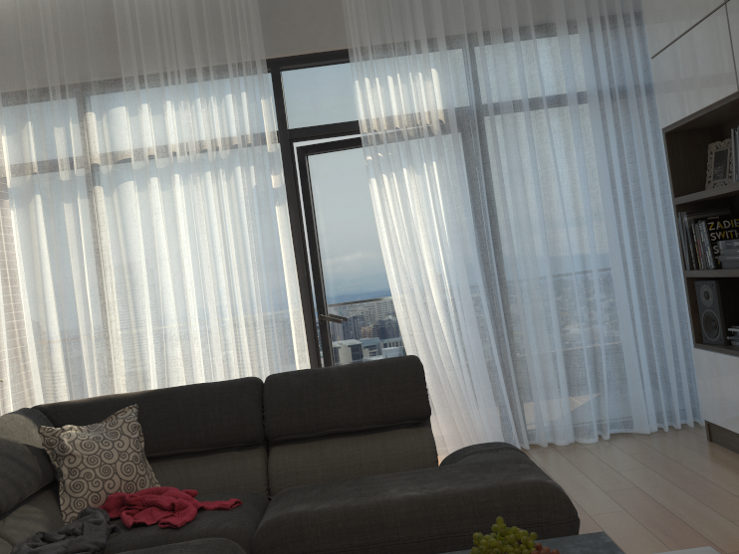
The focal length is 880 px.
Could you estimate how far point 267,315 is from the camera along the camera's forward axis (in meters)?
5.17

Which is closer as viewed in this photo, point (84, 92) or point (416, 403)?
point (416, 403)

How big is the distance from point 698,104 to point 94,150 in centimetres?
335

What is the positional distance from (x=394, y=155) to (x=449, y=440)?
5.29 ft

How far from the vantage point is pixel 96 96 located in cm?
506

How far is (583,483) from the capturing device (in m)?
4.24

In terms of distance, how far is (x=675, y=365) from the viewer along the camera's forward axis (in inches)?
205

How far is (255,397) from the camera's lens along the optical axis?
350 centimetres

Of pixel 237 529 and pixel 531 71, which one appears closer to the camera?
pixel 237 529

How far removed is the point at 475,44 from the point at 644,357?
2.06 m

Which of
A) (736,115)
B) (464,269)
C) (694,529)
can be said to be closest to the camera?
(694,529)

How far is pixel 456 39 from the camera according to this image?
5.04 metres

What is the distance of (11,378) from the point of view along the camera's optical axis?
16.5 ft

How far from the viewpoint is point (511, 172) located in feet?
16.7

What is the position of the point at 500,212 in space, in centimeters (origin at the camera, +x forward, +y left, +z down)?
(510, -76, -38)

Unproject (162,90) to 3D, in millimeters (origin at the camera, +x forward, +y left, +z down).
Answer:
(5077, 1199, -1086)

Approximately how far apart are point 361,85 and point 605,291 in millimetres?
1871

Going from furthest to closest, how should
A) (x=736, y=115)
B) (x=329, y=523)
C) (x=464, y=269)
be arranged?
(x=464, y=269) → (x=736, y=115) → (x=329, y=523)

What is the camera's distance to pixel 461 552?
239 centimetres

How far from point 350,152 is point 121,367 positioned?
6.20ft

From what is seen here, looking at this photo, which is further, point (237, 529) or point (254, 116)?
point (254, 116)

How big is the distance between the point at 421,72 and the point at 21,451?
123 inches

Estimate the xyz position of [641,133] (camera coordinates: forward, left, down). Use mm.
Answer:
(5143, -1594, -839)
